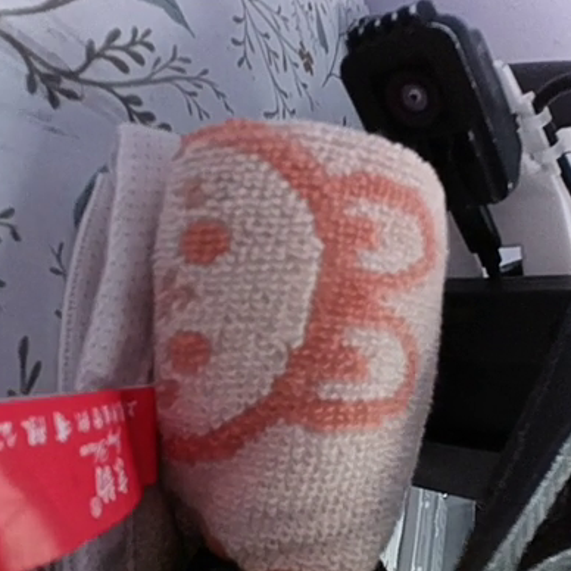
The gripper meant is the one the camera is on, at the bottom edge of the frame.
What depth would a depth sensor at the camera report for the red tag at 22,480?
Approximately 45 mm.
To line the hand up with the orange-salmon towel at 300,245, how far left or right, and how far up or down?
2 mm to the right, 63 mm up.
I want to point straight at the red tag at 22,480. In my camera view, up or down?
Up.
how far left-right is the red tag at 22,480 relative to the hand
27 mm to the left.
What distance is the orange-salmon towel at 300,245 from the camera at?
Approximately 68 mm.
